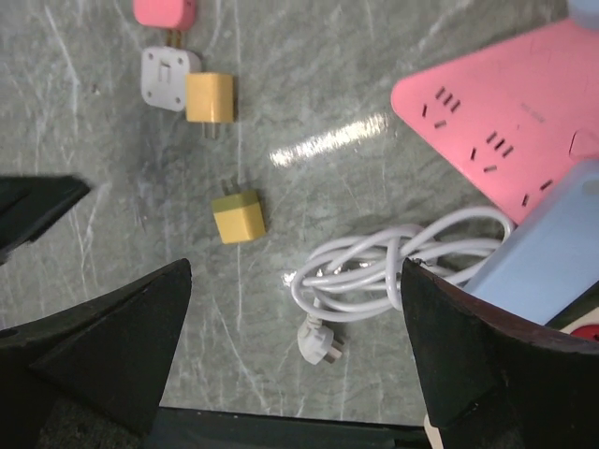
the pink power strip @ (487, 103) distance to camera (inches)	8.5
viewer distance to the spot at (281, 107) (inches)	12.7
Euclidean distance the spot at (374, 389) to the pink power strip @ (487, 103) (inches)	10.3
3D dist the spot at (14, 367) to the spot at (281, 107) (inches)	11.5
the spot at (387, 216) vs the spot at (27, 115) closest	spot at (387, 216)
